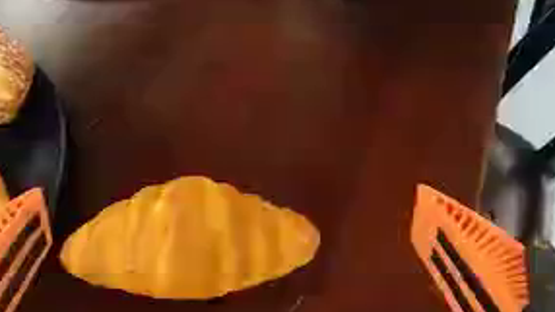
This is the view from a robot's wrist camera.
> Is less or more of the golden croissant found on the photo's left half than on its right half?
more
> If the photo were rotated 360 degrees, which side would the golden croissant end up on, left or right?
left
